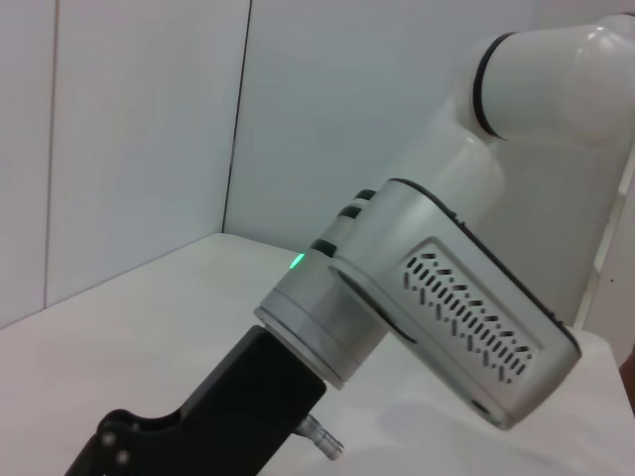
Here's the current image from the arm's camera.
[INFO] Distance (pixel <280, 380>, pixel <334, 81>) (centimetres): 65.9
[INFO] pixel <59, 407> vs pixel <280, 380> depth delta (centimetres): 17.9
[INFO] pixel <246, 40> distance from lens (centimetres): 89.1
[INFO] more distant of pixel <227, 27> / pixel <629, 440>: pixel <227, 27>
[INFO] estimated 3D distance, pixel <227, 27> to pixel <292, 233> (centimetres): 31.8
[INFO] Euclidean pixel <629, 440>–pixel <246, 40> (centimetres): 70.0
[INFO] depth at pixel <334, 81> (centimetres): 88.1
